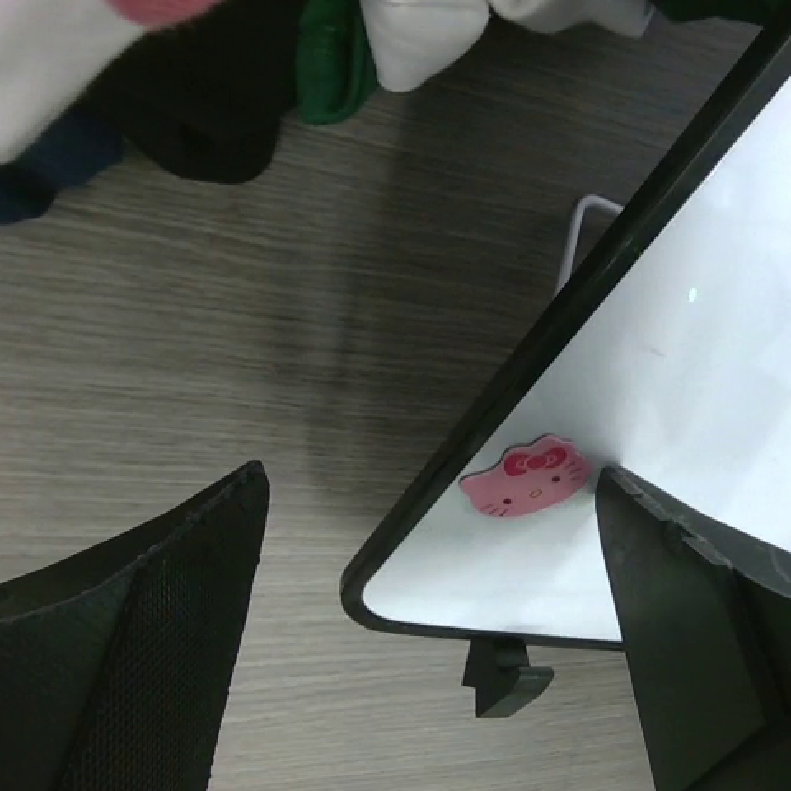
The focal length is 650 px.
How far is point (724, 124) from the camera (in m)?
0.102
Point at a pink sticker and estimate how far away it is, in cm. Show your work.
Location: (536, 477)
Endpoints: (470, 500), (583, 456)
Size in the image = sqrt((583 - 470)^2 + (500 - 456)^2) = 121 px
Real size: about 2.8 cm
Depth = focal length * real size / size in the image = 650 * 2.8 / 121 = 15.0 cm
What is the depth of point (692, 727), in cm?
9.5
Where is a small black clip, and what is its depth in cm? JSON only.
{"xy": [500, 671], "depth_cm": 19.1}
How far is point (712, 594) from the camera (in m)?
0.087
